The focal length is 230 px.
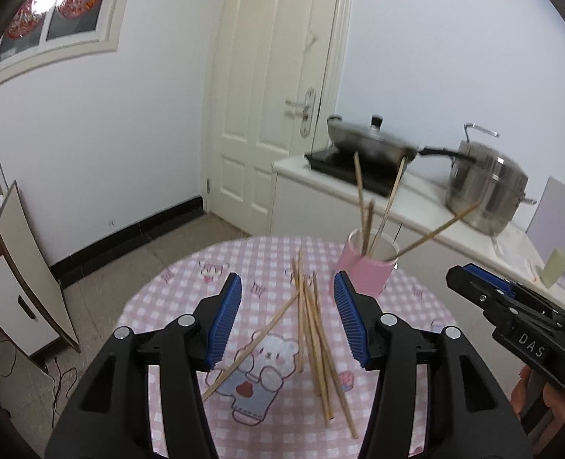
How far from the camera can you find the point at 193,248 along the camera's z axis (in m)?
1.44

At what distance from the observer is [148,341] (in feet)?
0.23

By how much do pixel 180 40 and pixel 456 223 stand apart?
1735mm

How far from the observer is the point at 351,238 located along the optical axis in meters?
0.32

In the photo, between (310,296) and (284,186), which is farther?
(284,186)

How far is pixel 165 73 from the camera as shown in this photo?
1.05 meters

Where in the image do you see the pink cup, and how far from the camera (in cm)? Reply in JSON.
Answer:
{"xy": [367, 272], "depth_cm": 28.6}

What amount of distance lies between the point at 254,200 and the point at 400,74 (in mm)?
1134

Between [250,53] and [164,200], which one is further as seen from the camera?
[164,200]

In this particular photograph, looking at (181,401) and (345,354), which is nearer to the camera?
(181,401)

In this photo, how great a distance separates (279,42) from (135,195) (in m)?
1.31

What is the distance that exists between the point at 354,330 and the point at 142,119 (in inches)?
60.77

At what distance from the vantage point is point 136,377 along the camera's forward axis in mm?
54

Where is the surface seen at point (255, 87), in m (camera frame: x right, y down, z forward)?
(-0.162, -0.816, 1.121)

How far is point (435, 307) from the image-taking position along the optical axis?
34.1cm

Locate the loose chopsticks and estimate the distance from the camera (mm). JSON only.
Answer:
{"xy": [316, 346], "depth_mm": 277}

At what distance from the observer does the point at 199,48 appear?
43.84 inches

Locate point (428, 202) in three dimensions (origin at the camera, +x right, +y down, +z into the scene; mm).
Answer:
(455, -79, 604)

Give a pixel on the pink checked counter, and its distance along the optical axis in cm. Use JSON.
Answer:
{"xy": [168, 287], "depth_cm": 32.4}

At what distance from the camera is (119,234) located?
1290 millimetres
